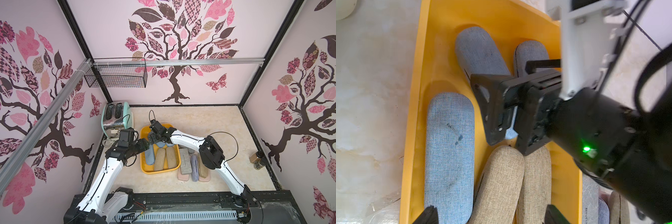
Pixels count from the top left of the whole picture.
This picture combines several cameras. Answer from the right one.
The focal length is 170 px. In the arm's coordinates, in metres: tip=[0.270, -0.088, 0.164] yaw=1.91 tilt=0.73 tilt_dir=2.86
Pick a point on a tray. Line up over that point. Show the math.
Tray: at (413, 133)
Where the gripper would land: (442, 179)
Gap right in the image ≈ -0.035 m
Gap up in the image ≈ 0.047 m
Image right, in the arm's axes = (cos(yaw), sin(yaw)) = (cos(1.91), sin(1.91)) = (-0.333, 0.943)
Image up, in the arm's axes = (-sin(yaw), cos(yaw)) = (-0.943, -0.333)
Move = gap right × image right + gap up × image up = -0.035 × (-0.333, 0.943) + 0.047 × (-0.943, -0.333) = (-0.033, -0.049) m
Goal = tip + move = (0.270, -0.088) + (-0.033, -0.049) = (0.237, -0.137) m
Length of the move = √((-0.033)² + (-0.049)²) = 0.059 m
Lined up to begin with (within 0.02 m)? 0.059 ≥ 0.02, so no
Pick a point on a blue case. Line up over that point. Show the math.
Blue case: at (449, 159)
Where the gripper would land: (442, 179)
Gap right in the image ≈ 0.008 m
Gap up in the image ≈ 0.020 m
Image right, in the arm's axes = (cos(yaw), sin(yaw)) = (cos(1.91), sin(1.91)) = (-0.333, 0.943)
Image up, in the arm's axes = (-sin(yaw), cos(yaw)) = (-0.943, -0.333)
Move = gap right × image right + gap up × image up = 0.008 × (-0.333, 0.943) + 0.020 × (-0.943, -0.333) = (-0.022, 0.001) m
Goal = tip + move = (0.270, -0.088) + (-0.022, 0.001) = (0.248, -0.087) m
Length of the move = √((-0.022)² + 0.001²) = 0.022 m
Lined up to begin with (within 0.02 m)? 0.022 ≥ 0.02, so no
